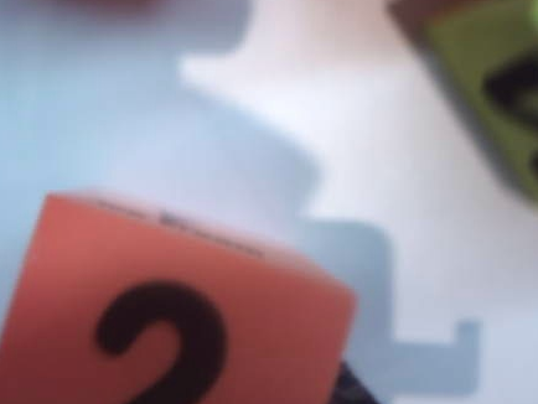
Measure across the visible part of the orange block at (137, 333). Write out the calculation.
Real span ≈ 4.5 cm
Endpoints: (12, 306), (335, 378)
Span in the image = √((335 − 12)² + (378 − 306)²) = 331 px
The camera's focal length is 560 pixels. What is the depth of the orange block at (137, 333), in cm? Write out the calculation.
Distance from the camera = focal length × real span / span in the image = 560 × 4.5 / 331 = 7.6 cm
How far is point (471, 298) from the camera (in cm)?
13.2
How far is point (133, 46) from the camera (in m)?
0.13
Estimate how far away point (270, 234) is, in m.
0.13
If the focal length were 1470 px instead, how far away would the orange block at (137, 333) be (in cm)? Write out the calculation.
Distance from the camera = focal length × real span / span in the image = 1470 × 4.5 / 331 = 20.0 cm
